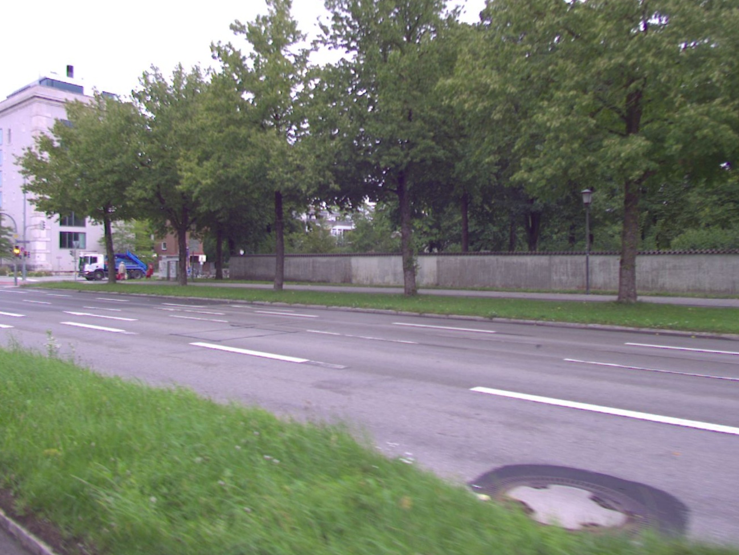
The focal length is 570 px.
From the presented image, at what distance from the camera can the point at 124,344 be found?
34.0 ft

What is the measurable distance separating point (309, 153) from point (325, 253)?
25.3 m

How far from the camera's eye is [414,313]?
60.7 feet

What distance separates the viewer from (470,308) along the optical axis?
1833cm

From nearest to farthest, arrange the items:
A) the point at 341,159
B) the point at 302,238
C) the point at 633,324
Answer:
the point at 633,324
the point at 341,159
the point at 302,238

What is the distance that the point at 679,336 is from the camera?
1334cm

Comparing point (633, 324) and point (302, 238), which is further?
point (302, 238)

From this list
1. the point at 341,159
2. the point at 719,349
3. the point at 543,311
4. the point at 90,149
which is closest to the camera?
the point at 719,349

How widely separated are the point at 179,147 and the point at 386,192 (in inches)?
483

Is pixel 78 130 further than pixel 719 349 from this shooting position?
Yes

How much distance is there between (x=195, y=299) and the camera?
86.8ft

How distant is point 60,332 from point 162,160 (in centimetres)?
1964

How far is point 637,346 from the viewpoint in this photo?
35.9 ft

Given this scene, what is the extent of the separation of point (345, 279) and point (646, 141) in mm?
26894

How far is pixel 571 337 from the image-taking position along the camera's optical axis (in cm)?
1259

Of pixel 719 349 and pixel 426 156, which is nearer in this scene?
pixel 719 349

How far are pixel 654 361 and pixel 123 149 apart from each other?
2753cm

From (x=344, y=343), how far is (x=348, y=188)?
12851 mm

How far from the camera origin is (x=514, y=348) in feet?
34.3

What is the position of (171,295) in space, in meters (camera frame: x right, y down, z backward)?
(-9.88, 0.86, -28.29)

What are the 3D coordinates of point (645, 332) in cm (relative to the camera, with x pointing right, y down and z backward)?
(669, 129, -1401)

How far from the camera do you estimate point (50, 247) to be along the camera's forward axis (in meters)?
71.2

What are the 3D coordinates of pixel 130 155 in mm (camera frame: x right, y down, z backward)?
(-12196, -6021, -28557)
